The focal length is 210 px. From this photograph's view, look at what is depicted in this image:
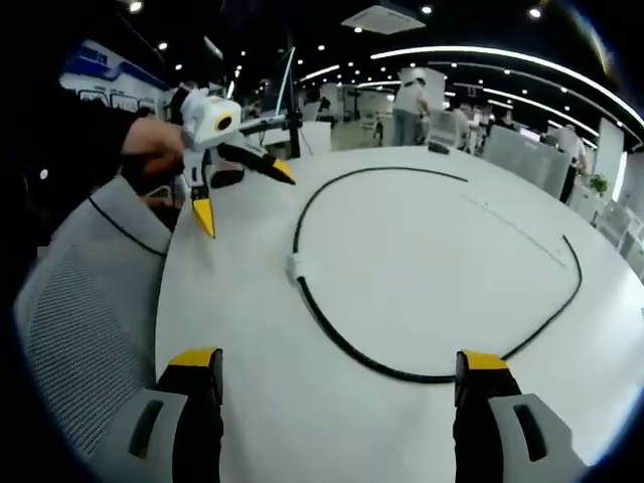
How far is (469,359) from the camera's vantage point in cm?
7.4

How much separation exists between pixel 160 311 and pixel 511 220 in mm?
604

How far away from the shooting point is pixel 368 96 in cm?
451.1

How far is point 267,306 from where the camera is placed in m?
0.18

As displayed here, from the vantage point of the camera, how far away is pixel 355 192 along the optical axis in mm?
378

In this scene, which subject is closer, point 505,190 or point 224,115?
point 224,115

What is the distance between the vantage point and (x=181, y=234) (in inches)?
10.92

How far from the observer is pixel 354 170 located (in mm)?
486

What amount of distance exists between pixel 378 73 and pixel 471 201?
6.00 meters

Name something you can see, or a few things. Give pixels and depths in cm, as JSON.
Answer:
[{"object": "gland", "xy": [293, 269], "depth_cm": 21.7}]

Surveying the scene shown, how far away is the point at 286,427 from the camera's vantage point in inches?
4.06

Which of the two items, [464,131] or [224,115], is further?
[464,131]

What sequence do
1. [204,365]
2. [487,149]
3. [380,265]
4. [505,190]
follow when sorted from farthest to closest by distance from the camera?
[487,149]
[505,190]
[380,265]
[204,365]

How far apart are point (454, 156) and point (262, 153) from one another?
0.85 meters

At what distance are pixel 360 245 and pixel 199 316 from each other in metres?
0.20

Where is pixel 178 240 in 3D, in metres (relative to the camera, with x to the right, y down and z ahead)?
(-0.229, -0.013, 0.265)

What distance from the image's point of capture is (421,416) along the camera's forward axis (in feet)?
0.34

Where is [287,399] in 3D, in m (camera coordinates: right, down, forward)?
(-0.029, 0.105, 0.120)
